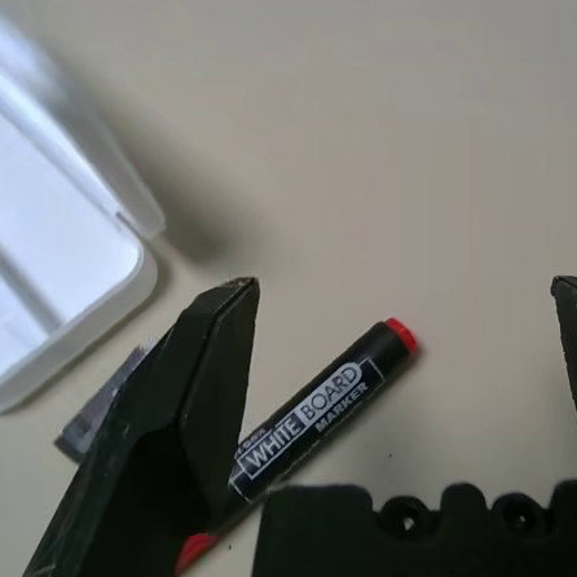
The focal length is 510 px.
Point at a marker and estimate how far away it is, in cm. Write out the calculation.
Pixel: (294, 431)
Edges: (266, 422), (301, 459)
Apparent span = sqrt((301 - 266)**2 + (459 - 422)**2) = 51 px
True span ~ 1.7 cm
Depth = focal length * true span / apparent span = 510 * 1.7 / 51 = 17.0 cm
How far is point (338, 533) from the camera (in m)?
0.06
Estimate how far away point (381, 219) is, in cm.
22.6
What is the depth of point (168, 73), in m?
0.28
